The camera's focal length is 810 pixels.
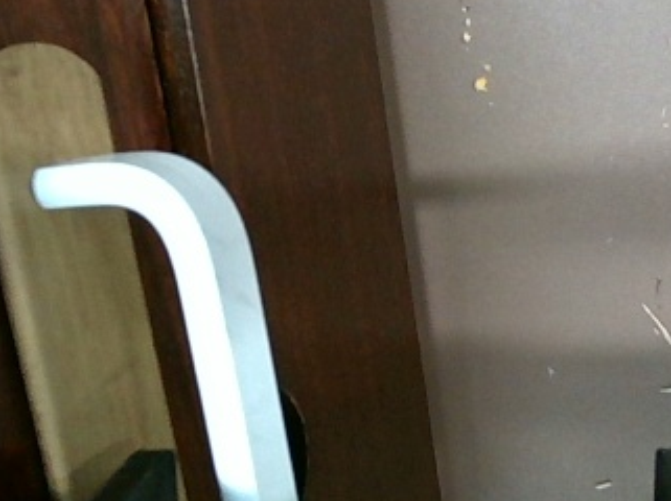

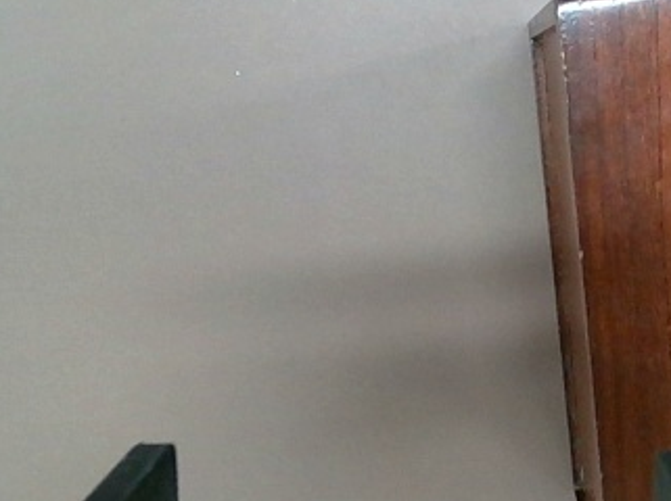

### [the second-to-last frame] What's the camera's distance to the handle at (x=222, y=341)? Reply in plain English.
Maybe 5.5 inches.

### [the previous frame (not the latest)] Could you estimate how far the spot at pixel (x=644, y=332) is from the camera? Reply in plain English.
The depth is 10.5 inches.

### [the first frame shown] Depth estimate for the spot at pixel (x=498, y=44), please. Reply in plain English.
I'd estimate 10.3 inches.

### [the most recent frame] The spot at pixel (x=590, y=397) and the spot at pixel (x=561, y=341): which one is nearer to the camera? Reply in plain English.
The spot at pixel (x=590, y=397) is the nearer one.

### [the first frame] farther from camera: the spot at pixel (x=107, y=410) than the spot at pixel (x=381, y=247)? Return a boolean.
false

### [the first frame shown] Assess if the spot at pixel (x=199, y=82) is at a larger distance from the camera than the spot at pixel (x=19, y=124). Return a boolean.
true

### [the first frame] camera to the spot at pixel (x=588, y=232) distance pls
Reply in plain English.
The depth is 10.5 inches.

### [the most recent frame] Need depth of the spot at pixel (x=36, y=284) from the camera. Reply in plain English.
Around 24.7 inches.

